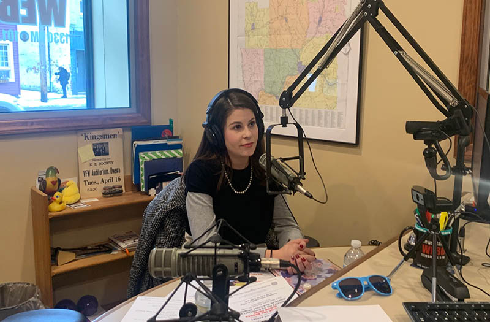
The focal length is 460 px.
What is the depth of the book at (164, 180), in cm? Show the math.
Edge pixels: (148, 194), (178, 171)
Actual size across the line of sight ≈ 23.2 cm
Size in pixels = √((178 - 148)² + (194 - 171)²) = 38 px
Distance from the camera = focal length × actual size / size in pixels = 460 × 23.2 / 38 = 280.8 cm
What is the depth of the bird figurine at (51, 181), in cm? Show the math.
Edge pixels: (50, 166), (50, 196)
Actual size across the line of sight ≈ 16.0 cm
Size in pixels = 196 - 166 = 30 px
Distance from the camera = focal length × actual size / size in pixels = 460 × 16.0 / 30 = 245.3 cm
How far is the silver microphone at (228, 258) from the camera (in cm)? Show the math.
Edge pixels: (148, 263), (289, 263)
Actual size across the line of sight ≈ 26.9 cm
Size in pixels = 289 - 148 = 141 px
Distance from the camera = focal length × actual size / size in pixels = 460 × 26.9 / 141 = 87.8 cm
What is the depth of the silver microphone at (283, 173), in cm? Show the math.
Edge pixels: (264, 153), (310, 198)
Actual size across the line of sight ≈ 18.2 cm
Size in pixels = √((310 - 264)² + (198 - 153)²) = 64 px
Distance from the camera = focal length × actual size / size in pixels = 460 × 18.2 / 64 = 130.8 cm
